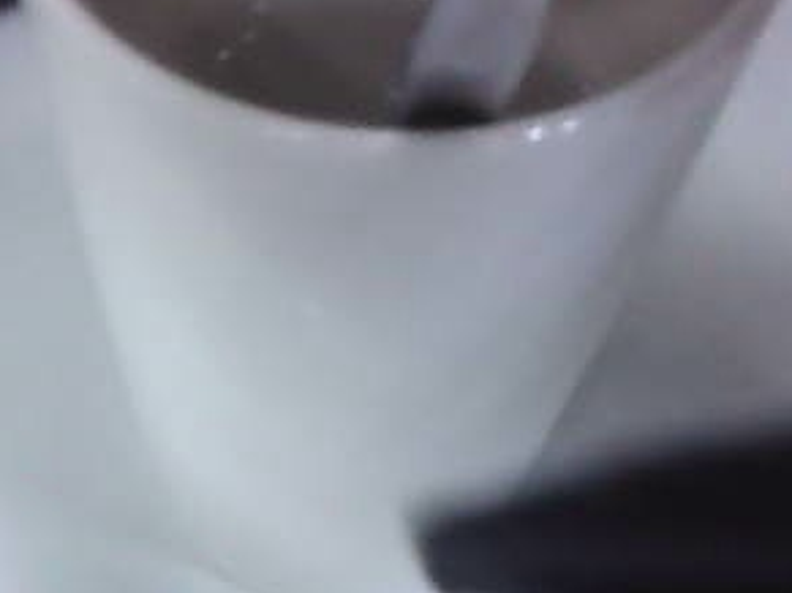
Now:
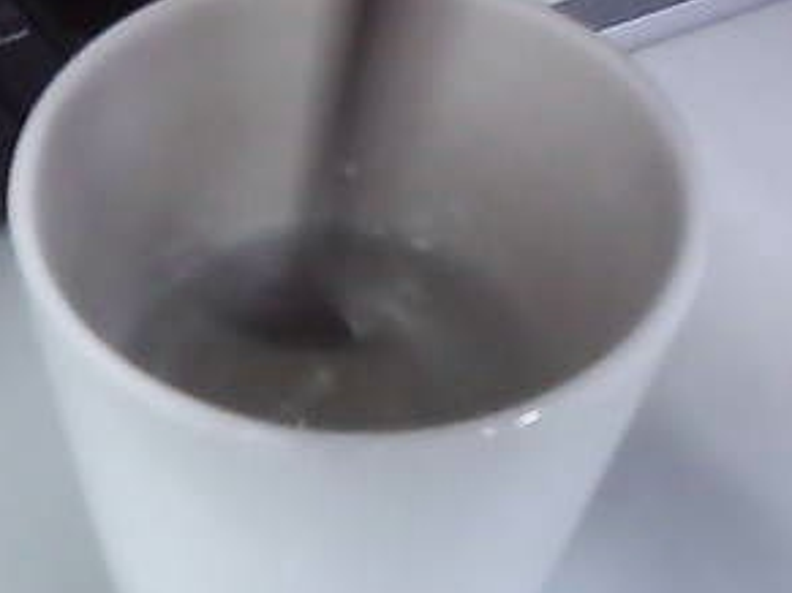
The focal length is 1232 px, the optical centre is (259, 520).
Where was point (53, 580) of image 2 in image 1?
[63, 388]
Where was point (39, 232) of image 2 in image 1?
out of view
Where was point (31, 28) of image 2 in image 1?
out of view
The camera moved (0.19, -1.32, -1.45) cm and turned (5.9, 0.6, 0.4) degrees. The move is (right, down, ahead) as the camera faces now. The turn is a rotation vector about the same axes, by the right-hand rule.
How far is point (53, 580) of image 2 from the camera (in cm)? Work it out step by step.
Same point in image 1: (63, 388)
Lens distortion: small
Without the rotation = (63, 388) rotated by (-5.9, -0.6, -0.4) degrees = (50, 517)
Disparity in y = 517 - 580 = -63 px
Pixels from centre = 517 - 520 = -3 px
Depth = (focal length * move down - pixels from centre * move ahead) / disparity = (1232 * (-1.32) - (-3) * (-1.45)) / (-63) = (-1626.24 - 4.35) / (-63) = -1630.59 / (-63) = 25.9 cm
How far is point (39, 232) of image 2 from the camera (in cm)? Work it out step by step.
Same point in image 1: out of view, so can't triangulate
Depth by eye: about 13.7 cm
